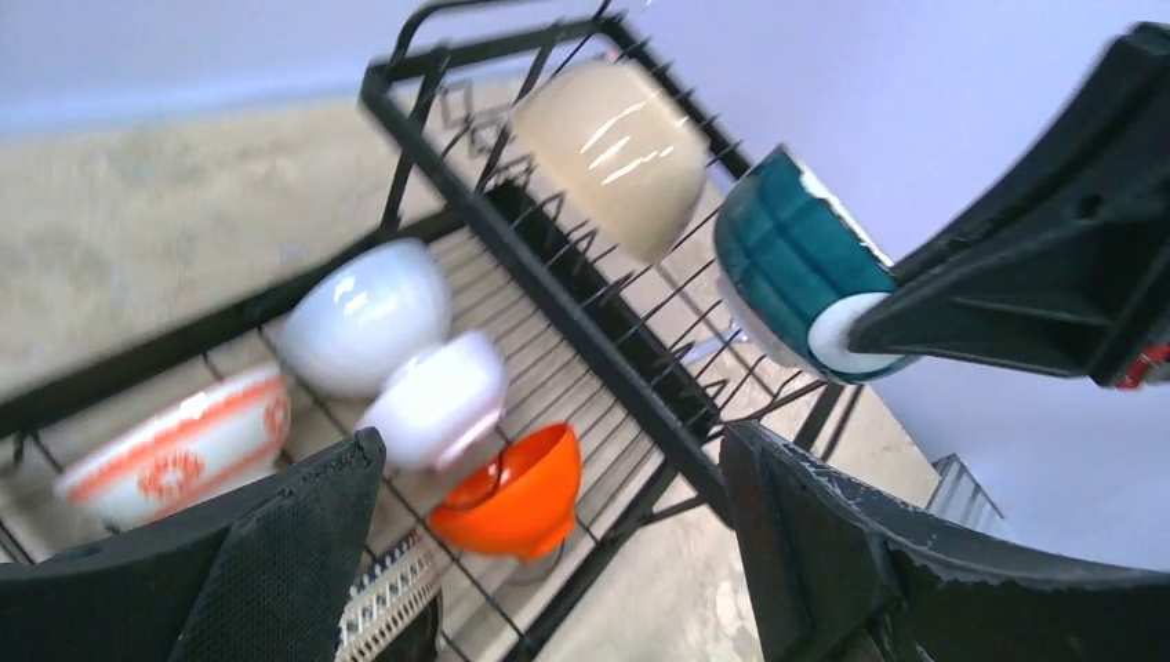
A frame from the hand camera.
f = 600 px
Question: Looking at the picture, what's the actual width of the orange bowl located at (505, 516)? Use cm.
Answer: Roughly 8.8 cm.

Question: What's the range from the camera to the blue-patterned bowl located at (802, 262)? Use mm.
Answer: Approximately 224 mm.

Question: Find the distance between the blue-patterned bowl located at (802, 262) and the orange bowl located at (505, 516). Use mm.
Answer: approx 224 mm

